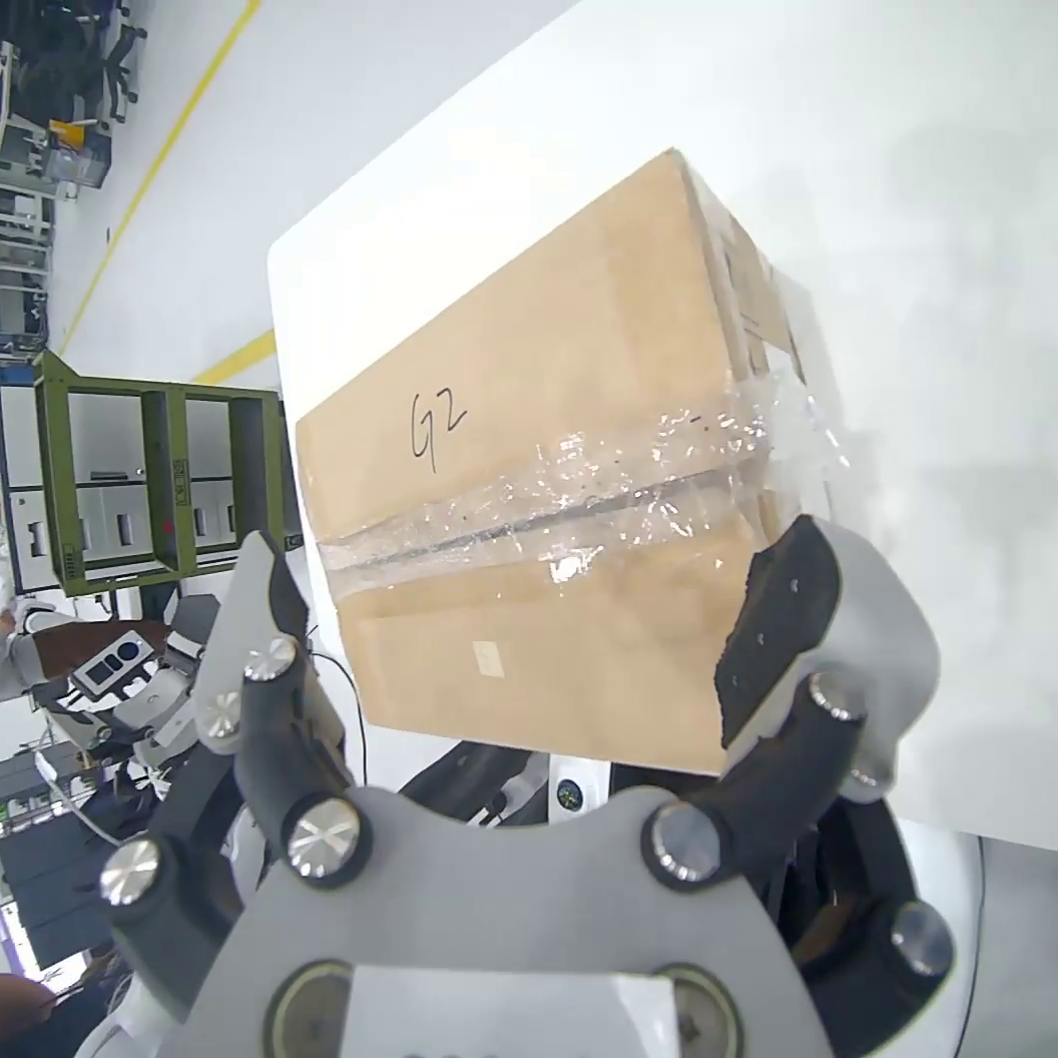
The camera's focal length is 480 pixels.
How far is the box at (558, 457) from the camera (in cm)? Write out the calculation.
True span ≈ 23.0 cm
Opposite edges: (505, 266), (644, 764)
Span in the image = √((644 - 505)² + (764 - 266)²) = 517 px
Distance from the camera = focal length × true span / span in the image = 480 × 23.0 / 517 = 21.4 cm
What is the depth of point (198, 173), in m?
2.280
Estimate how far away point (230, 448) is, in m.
1.762
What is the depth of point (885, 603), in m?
0.073
